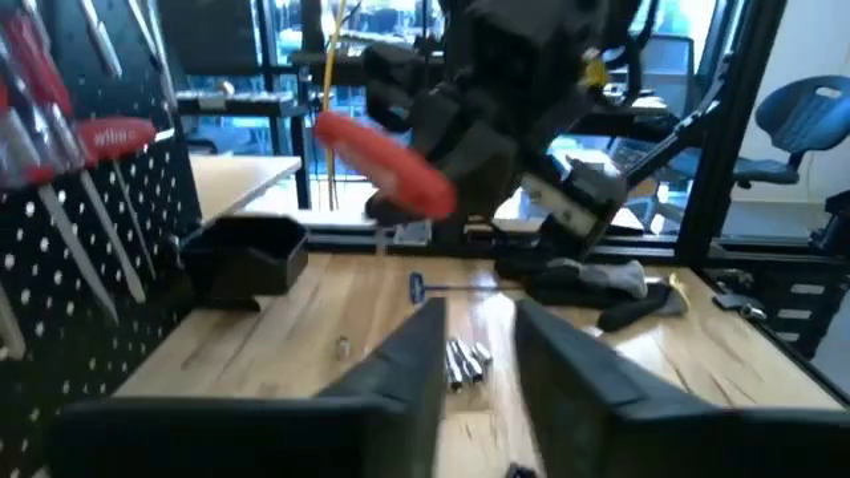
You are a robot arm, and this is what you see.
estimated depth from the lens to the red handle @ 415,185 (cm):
17.6
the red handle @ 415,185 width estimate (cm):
1.8
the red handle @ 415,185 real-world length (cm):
7.1
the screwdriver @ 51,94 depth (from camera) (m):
0.259
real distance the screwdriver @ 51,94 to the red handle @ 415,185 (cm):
24.8
